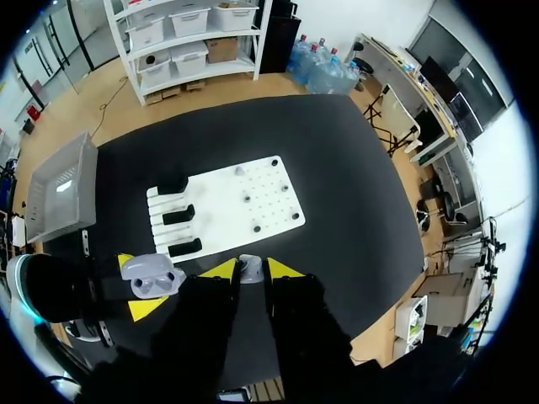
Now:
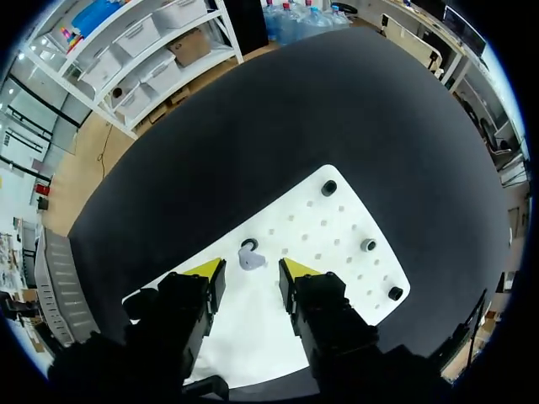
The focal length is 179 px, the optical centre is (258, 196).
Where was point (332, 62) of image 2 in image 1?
[304, 114]
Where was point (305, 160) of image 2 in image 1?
[269, 152]
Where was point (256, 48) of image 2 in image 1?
[272, 72]
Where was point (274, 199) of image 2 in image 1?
[252, 161]
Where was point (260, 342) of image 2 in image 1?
[227, 219]
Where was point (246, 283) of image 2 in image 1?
[231, 187]
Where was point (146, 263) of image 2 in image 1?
[178, 171]
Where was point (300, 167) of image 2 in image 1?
[266, 153]
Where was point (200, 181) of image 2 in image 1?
[223, 144]
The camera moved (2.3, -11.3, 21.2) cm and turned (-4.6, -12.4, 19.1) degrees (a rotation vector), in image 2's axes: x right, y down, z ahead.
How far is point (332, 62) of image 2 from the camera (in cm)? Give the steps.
In image 1: (304, 114)
Lens distortion: too large to triangulate
Depth ≈ 18.7 cm
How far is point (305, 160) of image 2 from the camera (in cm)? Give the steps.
In image 1: (269, 152)
Lens distortion: small
With the camera's turn undone = (269, 152) rotated by (4.6, 12.4, -19.1) degrees = (290, 127)
Disparity in y = 127 - 160 = -33 px
Pixels from centre = 127 - 196 = -69 px
Depth = (focal length · move down - pixels from centre · move ahead) / disparity = (179 · (-11.3) - (-69) · 21.2) / (-33) = (-2022.7 - (-1462.8)) / (-33) = -559.9 / (-33) = 17.0 cm
